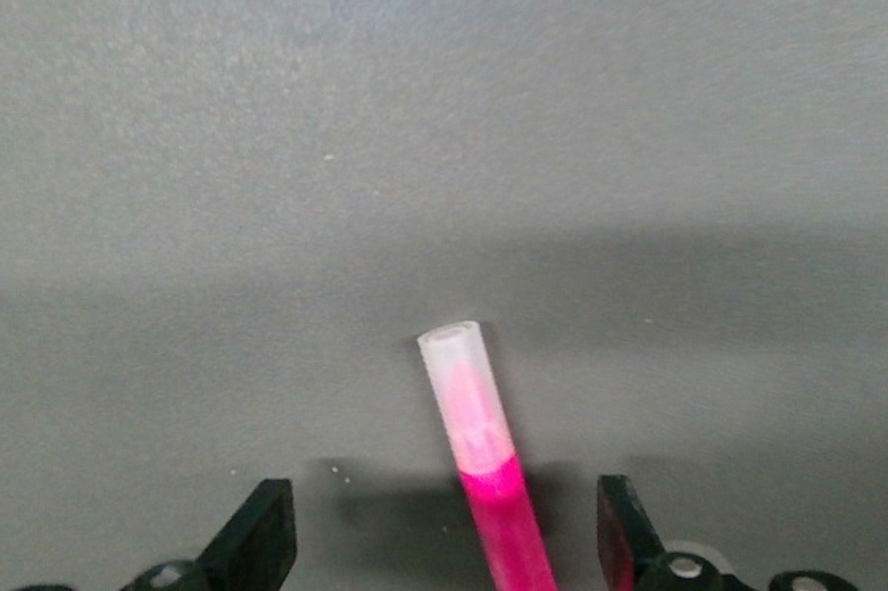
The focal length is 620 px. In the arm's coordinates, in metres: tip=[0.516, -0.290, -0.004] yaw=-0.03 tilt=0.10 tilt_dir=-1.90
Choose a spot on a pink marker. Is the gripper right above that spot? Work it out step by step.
Pink marker: pixel (493, 475)
Going straight down, the gripper lands at: (448, 519)
Gap right in the image: about 0.012 m
Gap up in the image: about 0.018 m
Image right, in the arm's axes = (cos(yaw), sin(yaw)) = (cos(-0.03), sin(-0.03)) = (1.000, -0.030)
Image up, in the arm's axes = (-sin(yaw), cos(yaw)) = (0.030, 1.000)
Move = gap right * image right + gap up * image up = 0.012 * (1.000, -0.030) + 0.018 * (0.030, 1.000) = (0.013, 0.018) m
New position = tip + move = (0.516, -0.290) + (0.013, 0.018) = (0.529, -0.272) m
Distance to move = sqrt(0.013^2 + 0.018^2) = 0.022 m
Lined up (within 0.02 m)? 0.022 >= 0.02, so no
